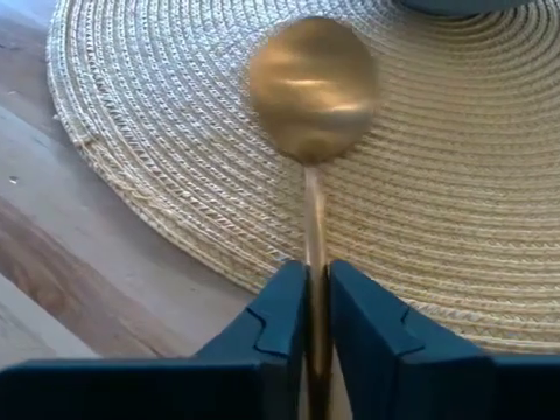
Quick one: depth of the gold spoon at [313, 86]? (in inches)
Answer:
About 5.2 inches.
Pick the farther one: the surface at [398, 312] or the surface at [467, 403].
Answer:
I'd go with the surface at [398, 312].
Between the surface at [138, 298] and the surface at [324, 91], what's closest to the camera?
Answer:
The surface at [138, 298], I think.
The surface at [435, 140] closer than 3 inches to the lens?
Answer:
no
The surface at [214, 88] or the surface at [420, 279], which one's closer?
Answer:
The surface at [420, 279] is closest.
What distance is there between the gold spoon at [313, 86] and the surface at [435, 140]? (in inches)
Answer:
Roughly 1.8 inches in a straight line.
